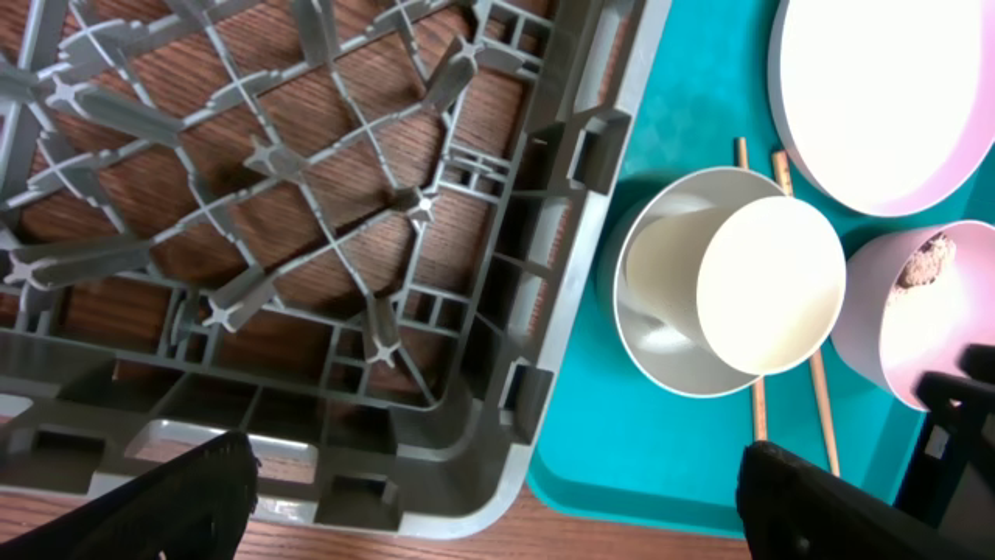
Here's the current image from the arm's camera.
Query: Is the pink bowl located at (x=958, y=321) less than 20cm from the gripper's fingertips? (yes/no)
Result: no
Query: What's the camera depth reading for the white cup located at (x=734, y=269), in centimeters?
Result: 20.9cm
Query: The gripper must shift which way to line up with the white cup located at (x=734, y=269), left or right?
Result: right
